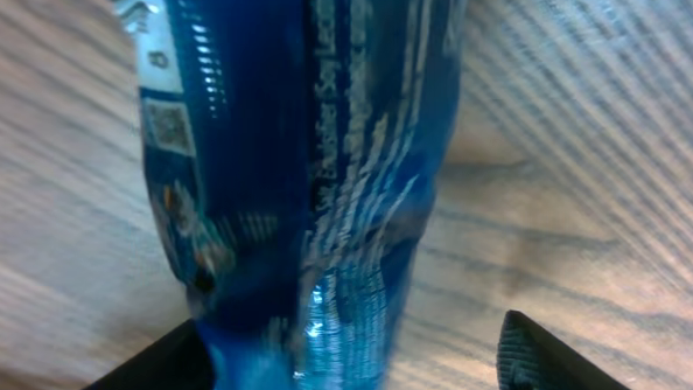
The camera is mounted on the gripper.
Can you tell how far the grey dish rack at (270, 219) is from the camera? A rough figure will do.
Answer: I'd need a view that shows the grey dish rack, and this one doesn't.
Which of the two, the point at (142, 188) or the point at (173, 195), is further from the camera?
Answer: Looks like the point at (142, 188).
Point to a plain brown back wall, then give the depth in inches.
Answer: I can't answer that: there isn't a plain brown back wall in the photo.
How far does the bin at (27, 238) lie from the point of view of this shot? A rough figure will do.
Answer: I don't see the bin anywhere in the frame.
